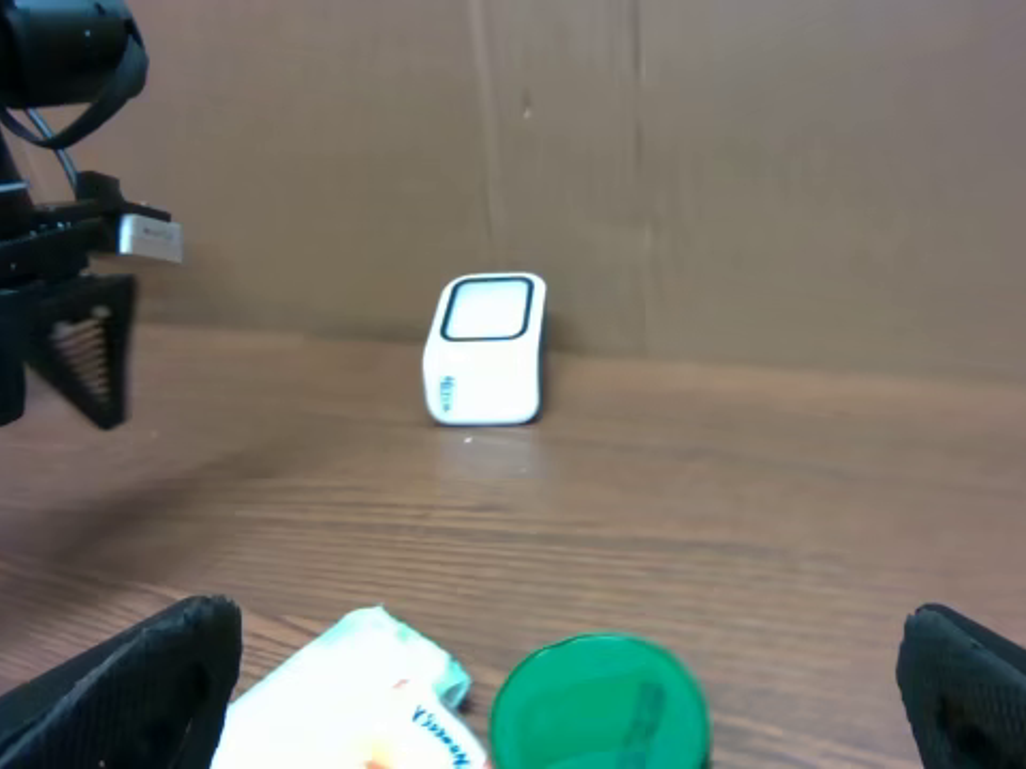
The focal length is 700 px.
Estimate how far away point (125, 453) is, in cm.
54.6
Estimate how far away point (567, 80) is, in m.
0.58
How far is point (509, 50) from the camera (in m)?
0.59
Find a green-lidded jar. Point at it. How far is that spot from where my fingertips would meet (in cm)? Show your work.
Where the fingertips would meet: at (569, 636), depth ~ 9.5 cm
Green-lidded jar: at (599, 708), depth ~ 20.7 cm
Ahead = object depth - fingertip depth = 20.7 - 9.5 = 11.2 cm
Right of the fingertips ~ 0.9 cm
Down from the fingertips ~ 6.3 cm
Distance = sqrt(ahead**2 + right**2 + down**2) = sqrt(11.2**2 + 0.9**2 + 6.3**2) = 12.9 cm
